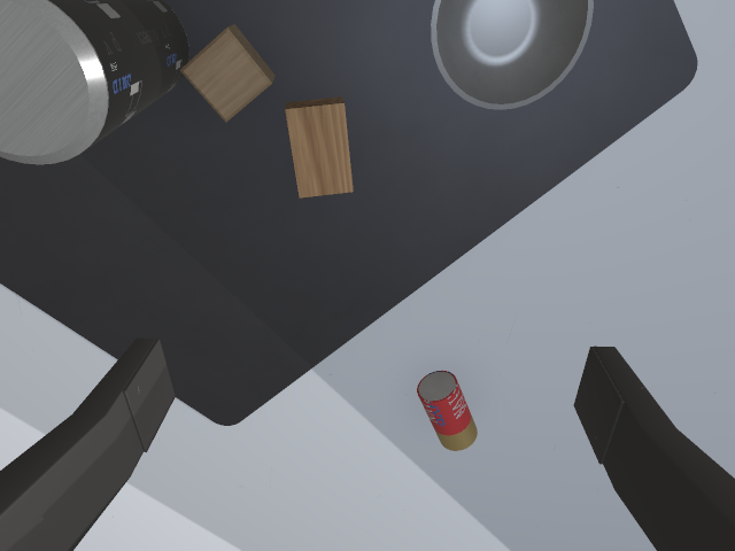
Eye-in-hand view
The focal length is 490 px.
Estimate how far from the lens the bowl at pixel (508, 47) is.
280mm
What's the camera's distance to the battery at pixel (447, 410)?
380mm
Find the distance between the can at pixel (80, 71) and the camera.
148mm
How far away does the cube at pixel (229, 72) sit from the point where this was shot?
246mm
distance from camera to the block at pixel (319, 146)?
281mm
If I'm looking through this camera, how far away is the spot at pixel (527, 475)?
482mm
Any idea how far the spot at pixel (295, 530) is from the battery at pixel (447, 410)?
224mm
